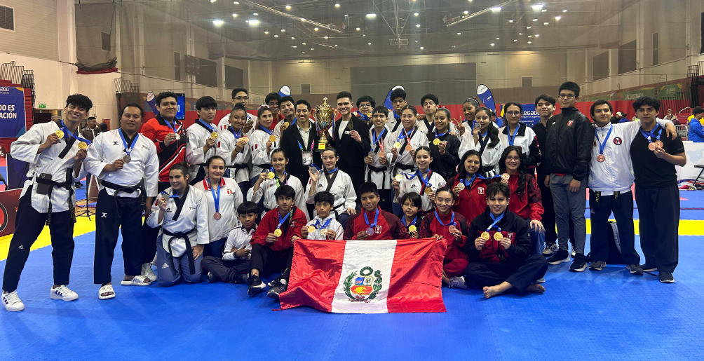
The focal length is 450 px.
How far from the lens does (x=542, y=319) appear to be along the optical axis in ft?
12.6

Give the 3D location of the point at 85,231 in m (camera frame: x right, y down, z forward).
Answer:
(-4.64, 0.89, 7.83)

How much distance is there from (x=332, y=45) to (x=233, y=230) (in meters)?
15.6

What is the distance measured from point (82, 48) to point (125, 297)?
20.7 meters

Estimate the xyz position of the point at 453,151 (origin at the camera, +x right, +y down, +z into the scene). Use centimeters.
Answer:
(129, -37, 571)

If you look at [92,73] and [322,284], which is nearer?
[322,284]

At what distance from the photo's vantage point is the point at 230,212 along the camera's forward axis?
5367mm

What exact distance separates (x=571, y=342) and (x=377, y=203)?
7.62ft

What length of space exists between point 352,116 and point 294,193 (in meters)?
1.42

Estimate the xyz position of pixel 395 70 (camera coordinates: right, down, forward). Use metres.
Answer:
(1.83, -4.67, 19.05)

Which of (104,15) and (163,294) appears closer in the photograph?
(163,294)

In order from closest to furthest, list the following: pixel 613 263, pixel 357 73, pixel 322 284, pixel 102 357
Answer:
1. pixel 102 357
2. pixel 322 284
3. pixel 613 263
4. pixel 357 73

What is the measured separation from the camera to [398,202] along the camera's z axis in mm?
5535

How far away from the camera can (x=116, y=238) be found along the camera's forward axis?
4703mm

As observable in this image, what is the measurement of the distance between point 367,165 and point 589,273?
2.95 meters

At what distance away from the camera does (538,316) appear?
12.9 feet

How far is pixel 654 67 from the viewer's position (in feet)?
59.1

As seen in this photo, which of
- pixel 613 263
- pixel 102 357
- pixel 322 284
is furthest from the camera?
pixel 613 263

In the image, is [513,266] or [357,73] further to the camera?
[357,73]

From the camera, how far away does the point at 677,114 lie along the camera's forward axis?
17641 millimetres

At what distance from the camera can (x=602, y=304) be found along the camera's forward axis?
4191 mm

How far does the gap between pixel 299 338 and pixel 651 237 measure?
4.10 metres

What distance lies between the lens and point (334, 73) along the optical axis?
19531mm
